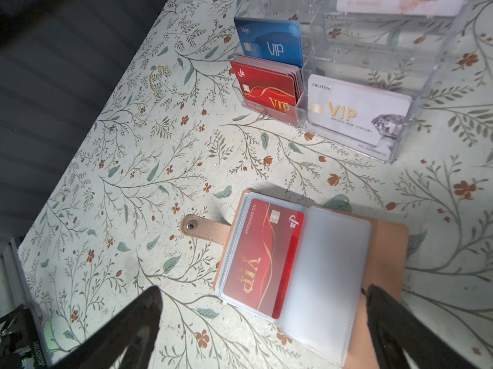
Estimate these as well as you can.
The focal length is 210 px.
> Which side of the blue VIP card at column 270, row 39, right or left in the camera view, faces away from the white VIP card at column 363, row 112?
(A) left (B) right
(A)
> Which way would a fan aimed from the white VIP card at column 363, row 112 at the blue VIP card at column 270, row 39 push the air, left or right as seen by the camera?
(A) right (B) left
(B)
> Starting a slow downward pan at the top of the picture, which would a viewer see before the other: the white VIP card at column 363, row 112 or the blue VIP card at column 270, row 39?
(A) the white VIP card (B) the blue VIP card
(B)
